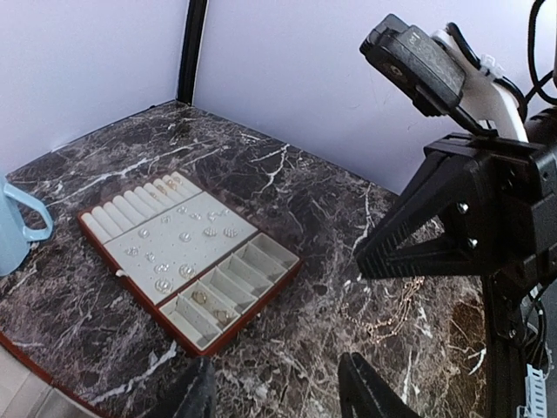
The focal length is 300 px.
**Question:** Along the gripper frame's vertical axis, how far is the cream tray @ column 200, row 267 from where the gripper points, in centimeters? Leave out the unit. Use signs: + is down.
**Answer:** 7.7

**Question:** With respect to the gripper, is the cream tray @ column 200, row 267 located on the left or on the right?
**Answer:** left

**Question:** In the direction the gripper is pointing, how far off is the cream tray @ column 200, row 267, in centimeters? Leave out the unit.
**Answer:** 16.9

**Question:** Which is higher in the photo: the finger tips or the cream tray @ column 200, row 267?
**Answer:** the cream tray @ column 200, row 267

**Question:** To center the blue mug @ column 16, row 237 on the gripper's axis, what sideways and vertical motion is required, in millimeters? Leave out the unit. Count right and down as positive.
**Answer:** (-266, 31)

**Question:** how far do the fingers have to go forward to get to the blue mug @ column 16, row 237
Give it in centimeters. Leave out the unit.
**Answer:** 13.3

